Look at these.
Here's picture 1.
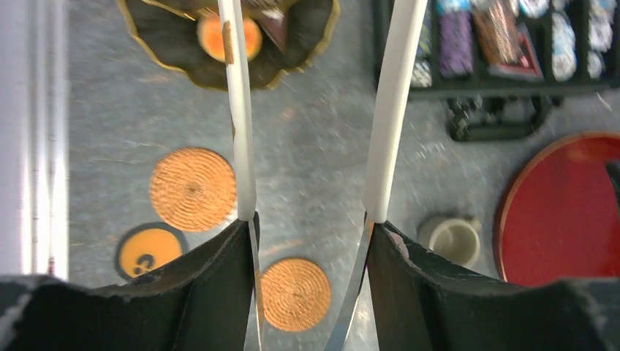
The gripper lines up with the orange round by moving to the left.
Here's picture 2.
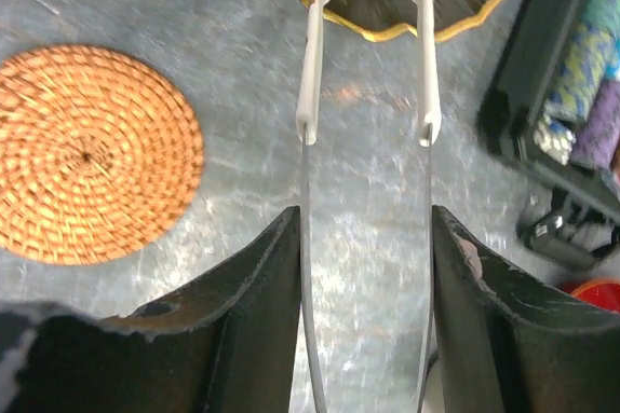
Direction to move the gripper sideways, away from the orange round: right.
